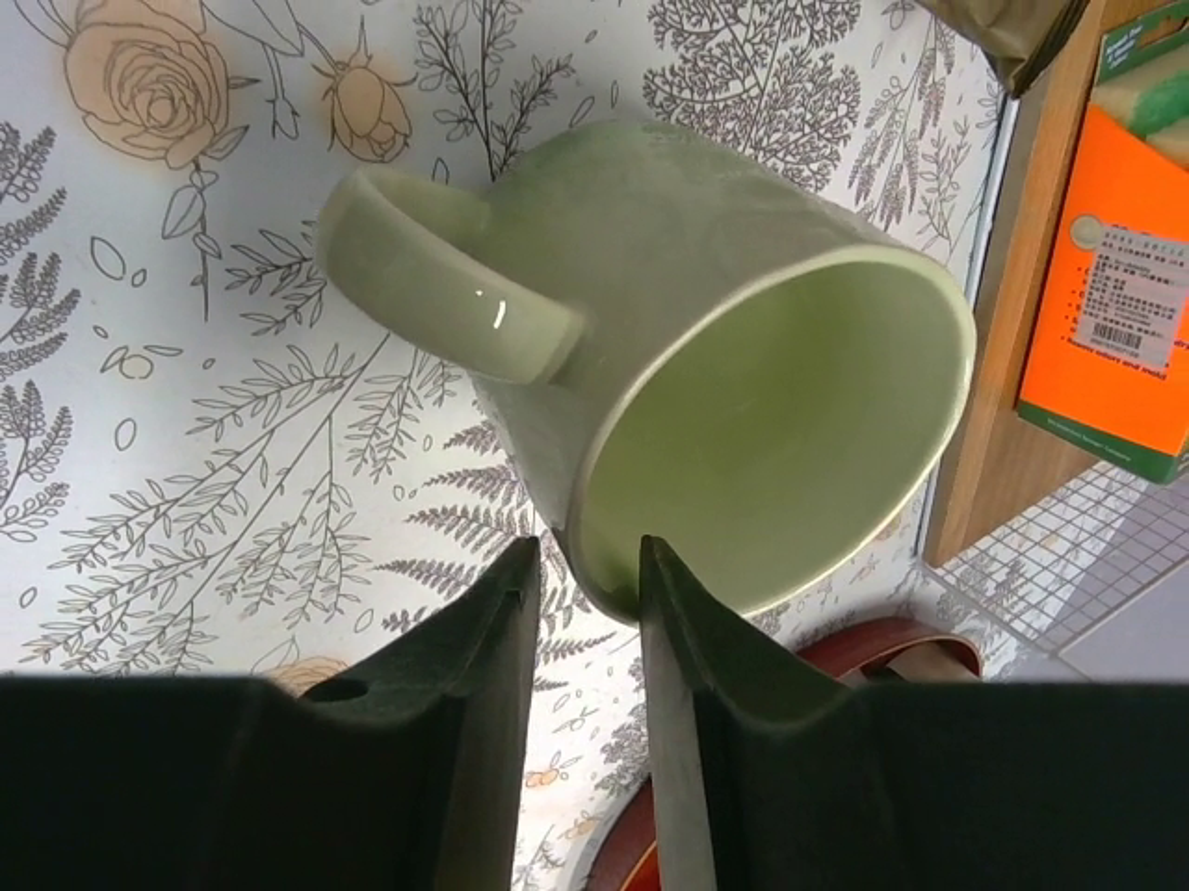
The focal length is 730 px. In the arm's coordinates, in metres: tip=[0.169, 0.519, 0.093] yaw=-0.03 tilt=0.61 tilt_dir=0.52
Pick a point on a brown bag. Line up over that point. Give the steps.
Brown bag: pixel (1022, 36)
Where the gripper would land: (588, 547)
Gap right in the image ≈ 0.140 m
Gap up in the image ≈ 0.087 m
Image right, in the arm's axes = (cos(yaw), sin(yaw)) = (cos(-0.03), sin(-0.03)) = (1.000, -0.030)
Image up, in the arm's axes = (-sin(yaw), cos(yaw)) = (0.030, 1.000)
Move = gap right * image right + gap up * image up = 0.140 * (1.000, -0.030) + 0.087 * (0.030, 1.000) = (0.143, 0.083) m
Target = tip + move = (0.169, 0.519) + (0.143, 0.083) = (0.312, 0.602) m
Distance to move = sqrt(0.143^2 + 0.083^2) = 0.165 m
Already lined up (within 0.02 m)? 0.165 >= 0.02, so no
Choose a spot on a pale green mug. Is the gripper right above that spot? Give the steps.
Pale green mug: pixel (719, 370)
Where the gripper would land: (588, 547)
Gap right in the image ≈ 0.057 m
Gap up in the image ≈ 0.013 m
Image right, in the arm's axes = (cos(yaw), sin(yaw)) = (cos(-0.03), sin(-0.03)) = (1.000, -0.030)
Image up, in the arm's axes = (-sin(yaw), cos(yaw)) = (0.030, 1.000)
Move = gap right * image right + gap up * image up = 0.057 * (1.000, -0.030) + 0.013 * (0.030, 1.000) = (0.057, 0.011) m
Target = tip + move = (0.169, 0.519) + (0.057, 0.011) = (0.226, 0.530) m
Distance to move = sqrt(0.057^2 + 0.011^2) = 0.058 m
Lined up (within 0.02 m)? 0.058 >= 0.02, so no
